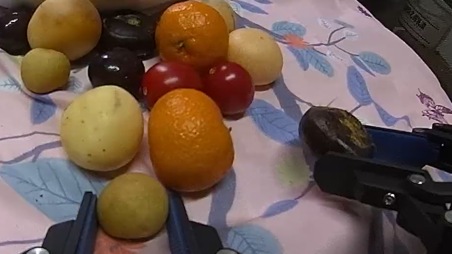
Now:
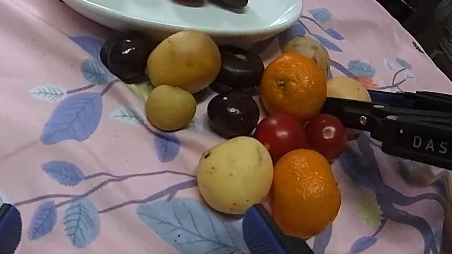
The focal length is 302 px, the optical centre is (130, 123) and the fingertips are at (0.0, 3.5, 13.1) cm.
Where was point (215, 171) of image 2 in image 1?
[68, 121]
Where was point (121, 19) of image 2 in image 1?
out of view
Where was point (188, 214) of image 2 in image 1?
[53, 174]
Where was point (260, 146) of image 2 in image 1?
[119, 91]
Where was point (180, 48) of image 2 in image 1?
[50, 10]
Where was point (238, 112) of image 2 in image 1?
[118, 69]
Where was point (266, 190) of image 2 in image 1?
[133, 138]
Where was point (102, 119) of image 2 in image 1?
out of view
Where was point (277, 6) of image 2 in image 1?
out of view
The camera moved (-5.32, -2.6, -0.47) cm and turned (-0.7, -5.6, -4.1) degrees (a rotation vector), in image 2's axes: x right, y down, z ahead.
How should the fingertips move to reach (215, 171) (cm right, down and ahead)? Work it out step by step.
In image 1: (68, 121)
Lens distortion: small
Without the rotation = (68, 121) rotated by (0.7, 5.6, 4.1) degrees = (99, 114)
Shift in x = 99 - 215 = -116 px
Pixels from centre = 99 - 130 = -31 px
Depth = (focal length * move right - pixels from centre * move ahead) / shift = (302 * (-5.32) - (-31) * (-0.47)) / (-116) = (-1606.64 - 14.57) / (-116) = -1621.21 / (-116) = 14.0 cm
Right of the camera ~ 4.1 cm
Down from the camera ~ 2.3 cm
From the fingertips = (right, down, depth) - fingertips = (4.1, 2.3, 14.0) - (0.0, 3.5, 13.1) = (4.1, -1.2, 0.9) cm
Would closing now pinch that exact spot? maybe
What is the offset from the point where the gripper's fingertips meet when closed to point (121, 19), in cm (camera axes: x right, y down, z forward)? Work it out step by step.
In image 1: out of view, so can't triangulate
Estimated depth ~ 18.6 cm
Right of the camera ~ -0.6 cm
Down from the camera ~ -6.7 cm
From the fingertips = (right, down, depth) - fingertips = (-0.6, -6.7, 18.6) - (0.0, 3.5, 13.1) = (-0.6, -10.2, 5.5) cm
Would closing now pinch that exact spot? no
